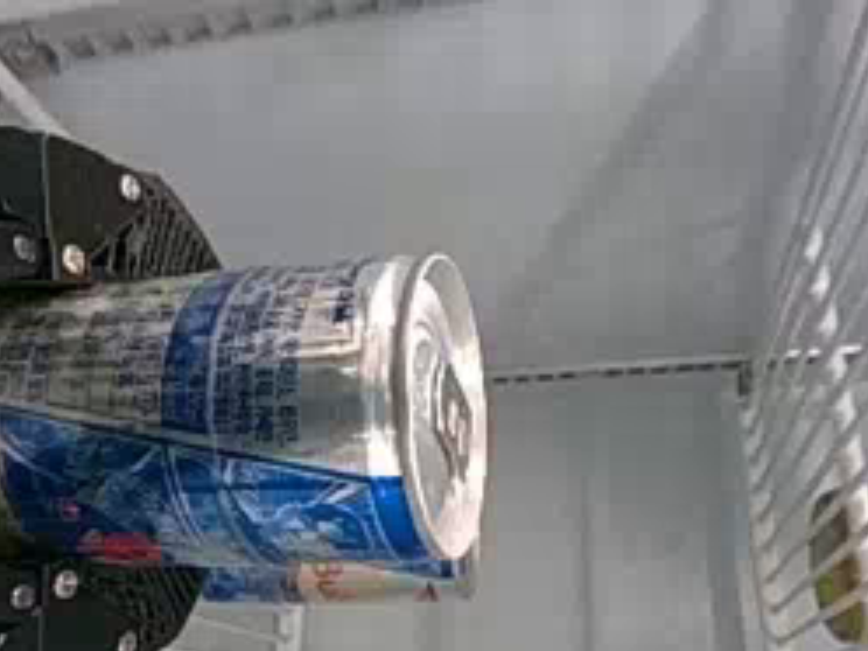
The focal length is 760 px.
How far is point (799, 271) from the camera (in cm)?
31.9
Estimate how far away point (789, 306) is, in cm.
34.5
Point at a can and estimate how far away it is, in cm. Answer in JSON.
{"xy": [222, 421], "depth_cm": 11.9}
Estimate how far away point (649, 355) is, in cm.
45.2
